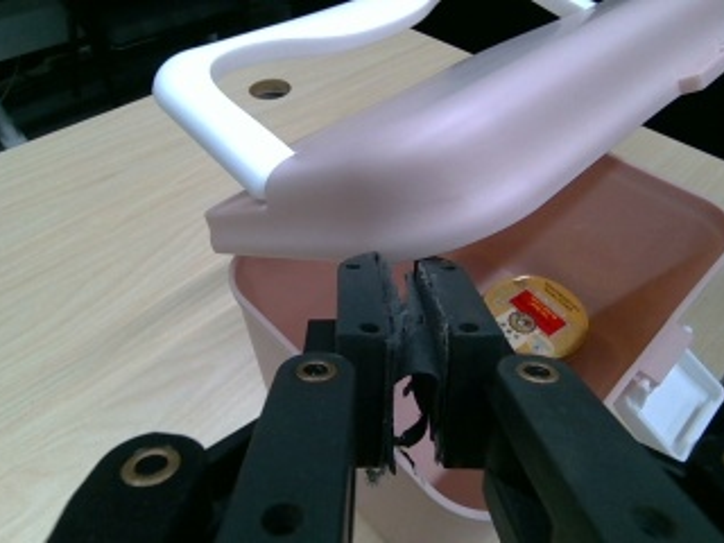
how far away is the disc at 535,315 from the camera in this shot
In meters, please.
0.329 m

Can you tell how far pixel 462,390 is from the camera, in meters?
0.079 m

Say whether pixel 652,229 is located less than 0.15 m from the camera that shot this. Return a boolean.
false

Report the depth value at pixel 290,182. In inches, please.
5.9 in

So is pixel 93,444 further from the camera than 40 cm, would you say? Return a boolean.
false

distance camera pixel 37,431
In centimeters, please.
29.7 cm

